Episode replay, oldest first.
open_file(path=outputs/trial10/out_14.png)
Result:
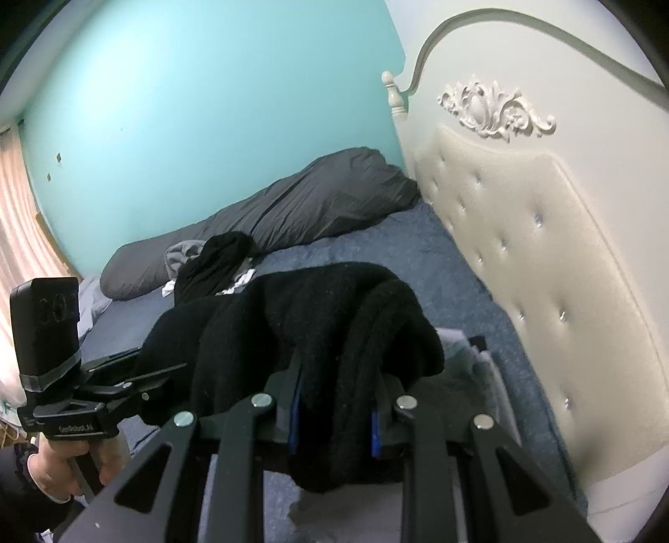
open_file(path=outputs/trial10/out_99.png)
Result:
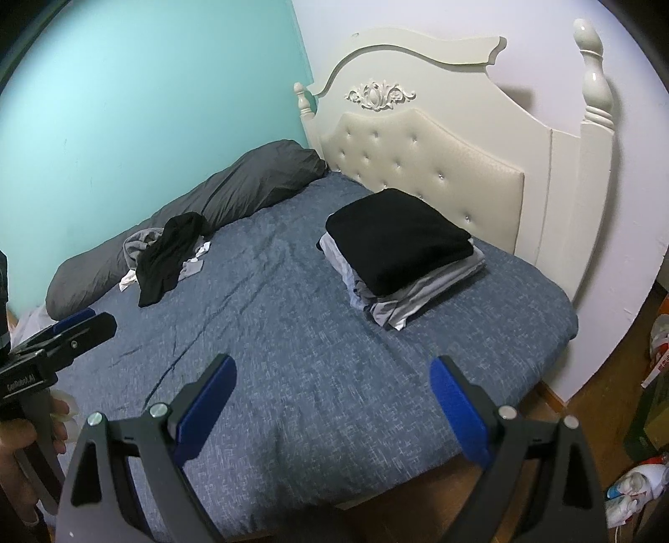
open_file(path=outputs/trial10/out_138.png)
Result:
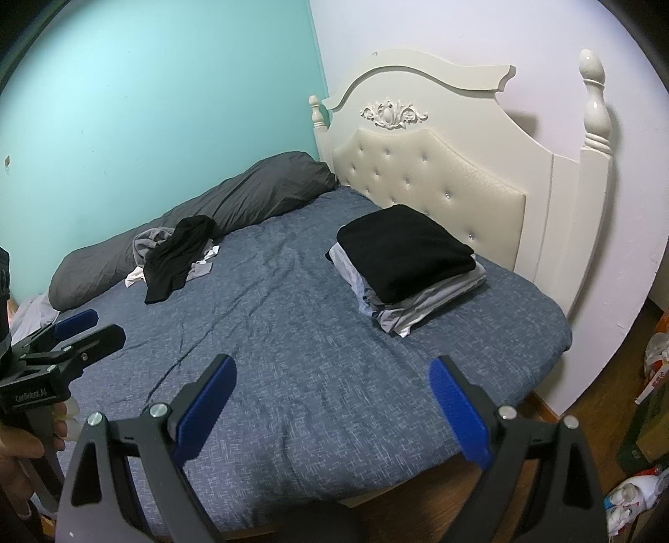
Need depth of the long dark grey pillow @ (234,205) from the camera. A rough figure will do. 114 cm
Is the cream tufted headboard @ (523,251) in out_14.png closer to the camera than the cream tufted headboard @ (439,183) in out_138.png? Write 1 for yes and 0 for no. 1
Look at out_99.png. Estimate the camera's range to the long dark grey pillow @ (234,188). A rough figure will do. 109 cm
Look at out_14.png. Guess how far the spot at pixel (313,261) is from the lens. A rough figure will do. 89 cm
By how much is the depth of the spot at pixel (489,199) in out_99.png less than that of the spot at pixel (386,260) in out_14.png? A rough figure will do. 24 cm
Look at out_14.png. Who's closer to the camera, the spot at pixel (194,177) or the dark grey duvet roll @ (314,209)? the dark grey duvet roll @ (314,209)
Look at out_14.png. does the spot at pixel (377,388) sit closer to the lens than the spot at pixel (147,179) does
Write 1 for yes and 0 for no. 1
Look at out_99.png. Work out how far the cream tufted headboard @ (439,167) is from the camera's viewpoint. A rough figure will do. 62 cm
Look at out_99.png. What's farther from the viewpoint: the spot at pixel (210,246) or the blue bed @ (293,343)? the spot at pixel (210,246)
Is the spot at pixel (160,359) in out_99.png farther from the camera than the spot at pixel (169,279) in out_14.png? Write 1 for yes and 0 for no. 0
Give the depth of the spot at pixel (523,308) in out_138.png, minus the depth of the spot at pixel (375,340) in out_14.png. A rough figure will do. 36 cm
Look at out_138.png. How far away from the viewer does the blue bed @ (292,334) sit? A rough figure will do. 60 cm
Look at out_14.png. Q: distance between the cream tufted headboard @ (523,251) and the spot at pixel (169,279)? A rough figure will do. 137 cm
